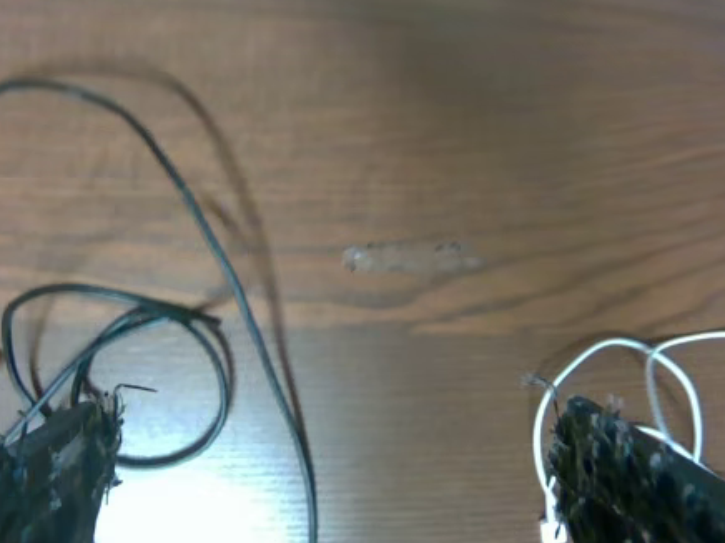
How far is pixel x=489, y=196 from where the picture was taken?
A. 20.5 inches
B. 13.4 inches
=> B
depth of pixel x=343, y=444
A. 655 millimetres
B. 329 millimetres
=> B
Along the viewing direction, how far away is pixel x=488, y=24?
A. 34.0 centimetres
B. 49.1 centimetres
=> A
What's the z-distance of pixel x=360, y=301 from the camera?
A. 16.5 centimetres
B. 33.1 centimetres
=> B
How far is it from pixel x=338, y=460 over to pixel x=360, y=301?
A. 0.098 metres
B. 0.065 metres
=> A
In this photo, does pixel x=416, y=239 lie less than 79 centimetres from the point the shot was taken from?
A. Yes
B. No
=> A
